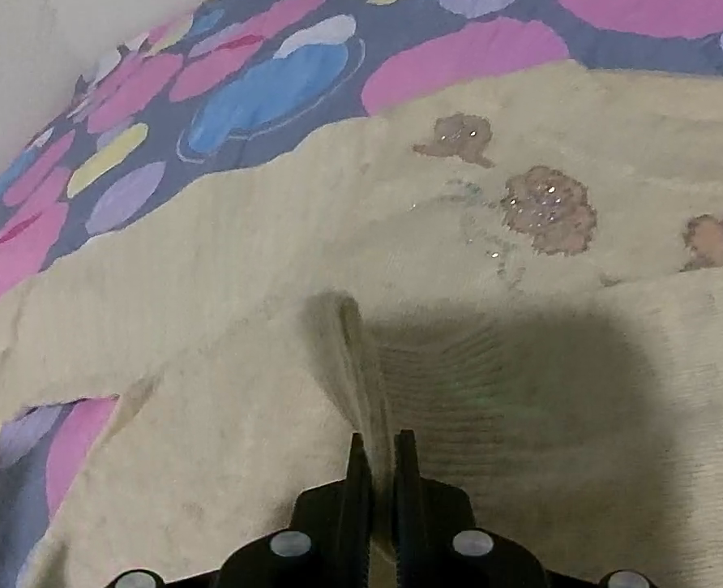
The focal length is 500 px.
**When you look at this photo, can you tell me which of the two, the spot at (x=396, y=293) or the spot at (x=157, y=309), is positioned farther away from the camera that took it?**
spot at (x=157, y=309)

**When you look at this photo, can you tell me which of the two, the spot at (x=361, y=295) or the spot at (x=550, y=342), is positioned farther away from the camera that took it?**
spot at (x=361, y=295)

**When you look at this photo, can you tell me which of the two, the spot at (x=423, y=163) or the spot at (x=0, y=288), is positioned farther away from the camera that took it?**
spot at (x=0, y=288)

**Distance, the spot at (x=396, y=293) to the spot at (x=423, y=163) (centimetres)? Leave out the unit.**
7.7

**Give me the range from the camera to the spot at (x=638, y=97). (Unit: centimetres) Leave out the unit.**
20.2

